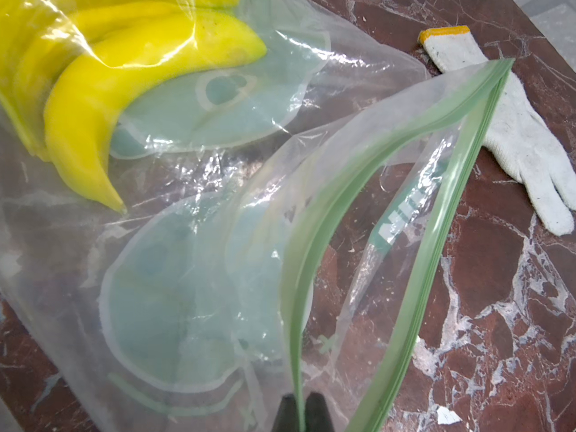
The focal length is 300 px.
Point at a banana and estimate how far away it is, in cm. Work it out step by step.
Location: (172, 46)
Edge pixels: (61, 176), (210, 10)
Size in the image = √((210 - 61)² + (176 - 10)²) = 223 px
Real size ≈ 12.6 cm
Depth = focal length · real size / size in the image = 300 · 12.6 / 223 = 17.0 cm
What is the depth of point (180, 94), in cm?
18.2
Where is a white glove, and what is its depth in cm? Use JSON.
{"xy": [527, 151], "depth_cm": 26.7}
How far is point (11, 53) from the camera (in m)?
0.143
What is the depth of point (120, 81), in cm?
15.8
